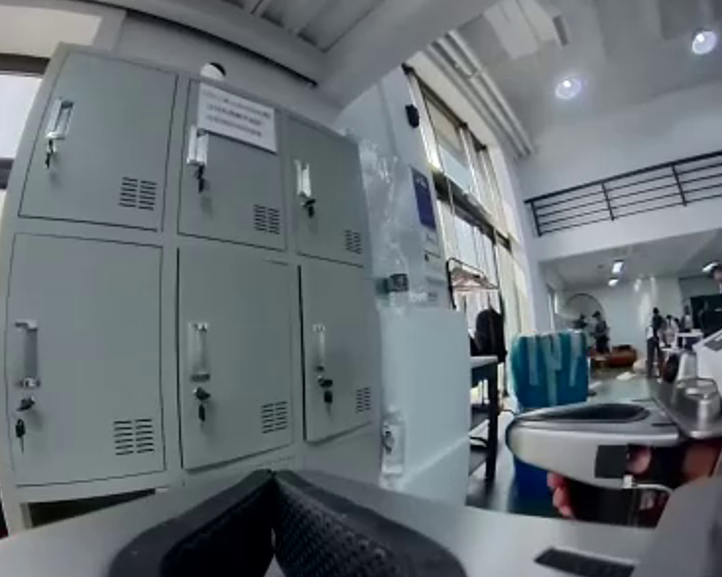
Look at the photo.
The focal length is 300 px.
The spot at pixel (34, 178) has a depth from the camera of 29cm.
Of the spot at pixel (414, 160) and the spot at pixel (227, 251), the shallower in depth is the spot at pixel (227, 251).
Of the spot at pixel (244, 282) and the spot at pixel (482, 375), the lower depth value goes to the spot at pixel (244, 282).
